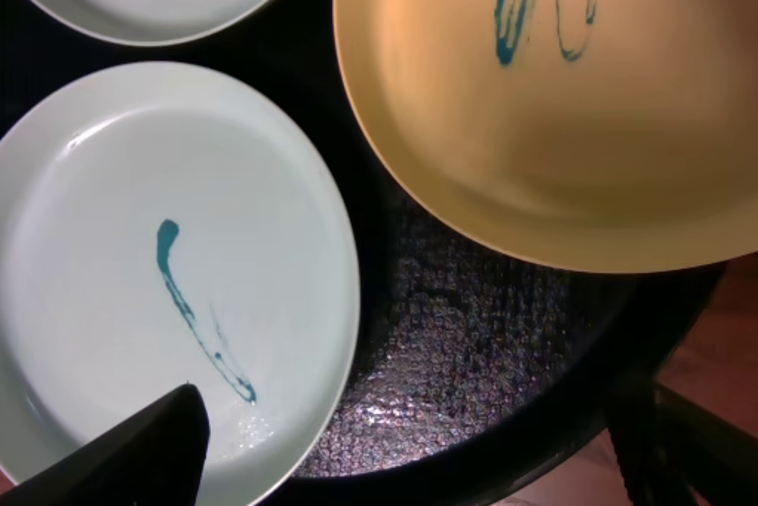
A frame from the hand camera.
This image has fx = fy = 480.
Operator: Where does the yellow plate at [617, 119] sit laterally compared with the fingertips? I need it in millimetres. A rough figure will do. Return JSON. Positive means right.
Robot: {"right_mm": 70}
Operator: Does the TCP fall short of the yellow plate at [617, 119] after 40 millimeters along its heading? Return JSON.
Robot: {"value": true}
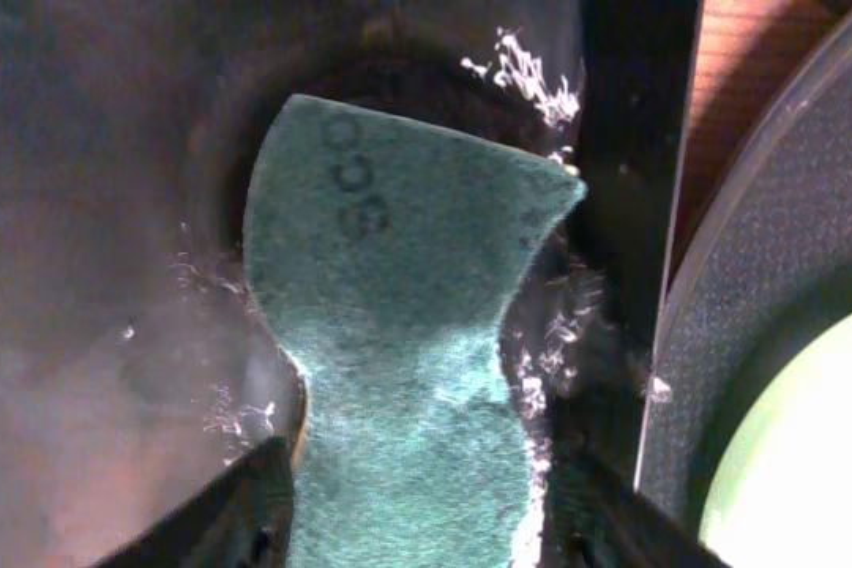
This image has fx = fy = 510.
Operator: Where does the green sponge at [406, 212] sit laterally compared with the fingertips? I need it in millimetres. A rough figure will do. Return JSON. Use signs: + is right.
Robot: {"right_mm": -2}
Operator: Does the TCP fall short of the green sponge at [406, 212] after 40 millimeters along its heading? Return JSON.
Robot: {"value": false}
